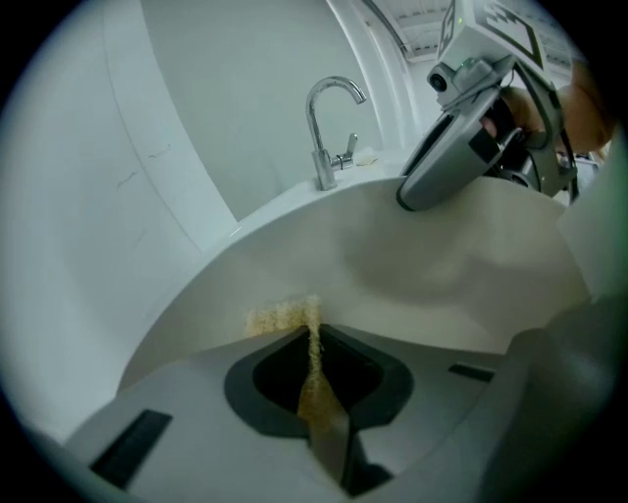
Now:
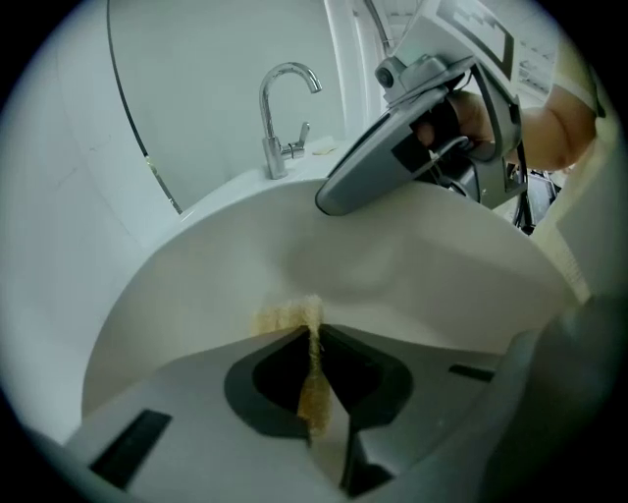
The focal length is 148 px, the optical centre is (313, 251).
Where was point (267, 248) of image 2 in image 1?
[343, 246]
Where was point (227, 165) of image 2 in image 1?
[277, 179]
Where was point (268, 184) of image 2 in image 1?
[322, 193]
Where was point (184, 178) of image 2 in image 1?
[239, 191]
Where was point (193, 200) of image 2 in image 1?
[249, 210]
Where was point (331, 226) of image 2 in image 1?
[409, 222]
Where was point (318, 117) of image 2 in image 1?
[355, 130]
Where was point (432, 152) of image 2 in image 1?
[498, 144]
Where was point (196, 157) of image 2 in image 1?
[249, 172]
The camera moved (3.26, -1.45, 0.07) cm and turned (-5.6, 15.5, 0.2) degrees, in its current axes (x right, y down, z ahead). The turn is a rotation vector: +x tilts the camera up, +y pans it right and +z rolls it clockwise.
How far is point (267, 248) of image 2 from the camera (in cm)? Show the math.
Match in image 1: (343, 246)
Lens distortion: small
With the camera's turn undone = (343, 246) rotated by (5.6, -15.5, -0.2) degrees = (303, 232)
Shift in x = 303 - 267 = 36 px
Pixels from centre = 303 - 313 = -10 px
Depth = (focal length * move right - pixels from centre * move ahead) / shift = (148 * 3.26 - (-10) * 0.07) / 36 = (482.48 - (-0.7)) / 36 = 483.18 / 36 = 13.4 cm
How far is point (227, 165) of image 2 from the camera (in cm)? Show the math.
Match in image 1: (277, 179)
Lens distortion: too large to triangulate
Depth by eye: about 39.8 cm
